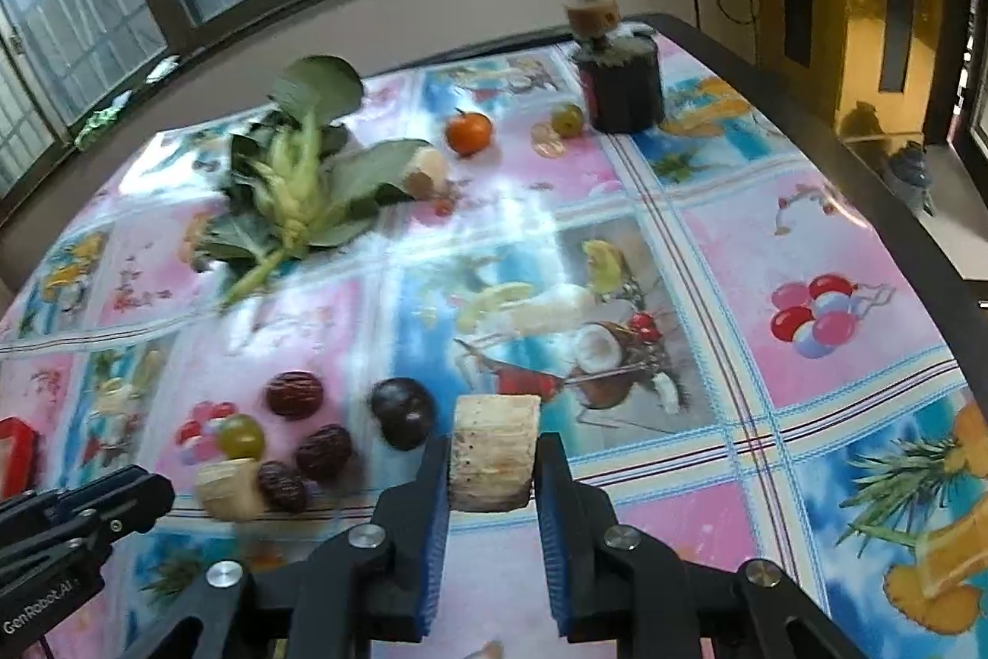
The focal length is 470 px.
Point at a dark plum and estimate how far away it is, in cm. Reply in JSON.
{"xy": [402, 413], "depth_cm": 15.8}
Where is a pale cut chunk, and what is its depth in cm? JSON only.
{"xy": [495, 451], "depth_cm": 10.2}
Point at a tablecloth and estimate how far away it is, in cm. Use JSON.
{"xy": [836, 425], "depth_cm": 12.7}
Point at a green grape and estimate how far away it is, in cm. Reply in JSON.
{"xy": [242, 435], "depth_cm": 17.3}
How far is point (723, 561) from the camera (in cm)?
11.6
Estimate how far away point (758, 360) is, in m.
0.152
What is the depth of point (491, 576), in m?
0.133
